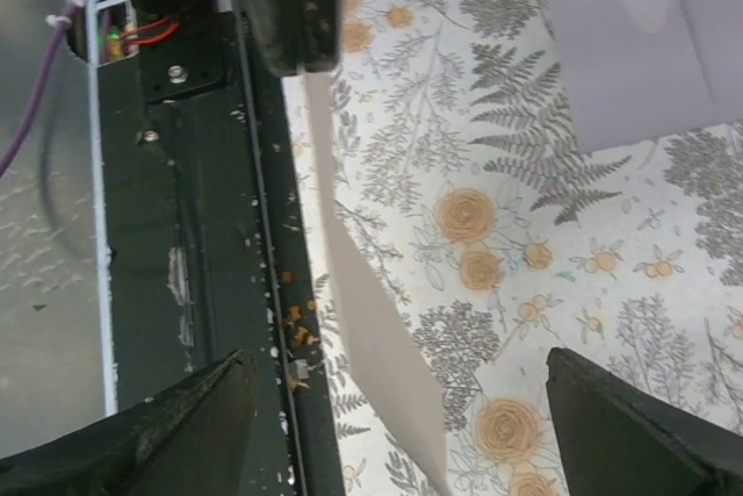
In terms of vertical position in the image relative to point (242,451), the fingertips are further up.
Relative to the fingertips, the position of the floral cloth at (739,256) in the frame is higher.
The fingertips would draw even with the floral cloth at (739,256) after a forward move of 17 cm.
